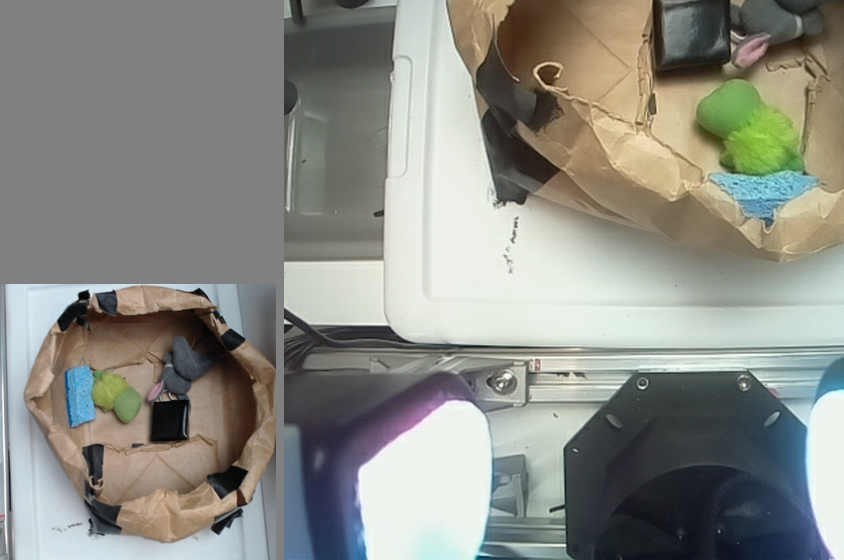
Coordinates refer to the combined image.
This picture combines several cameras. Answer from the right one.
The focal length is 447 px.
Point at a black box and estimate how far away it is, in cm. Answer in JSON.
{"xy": [690, 29], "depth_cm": 26.8}
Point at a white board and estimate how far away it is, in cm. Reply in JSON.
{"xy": [667, 269], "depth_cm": 28.8}
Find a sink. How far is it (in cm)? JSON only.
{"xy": [298, 142], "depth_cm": 32.7}
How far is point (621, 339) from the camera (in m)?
0.287
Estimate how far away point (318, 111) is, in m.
0.326
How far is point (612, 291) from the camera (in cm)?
28.9
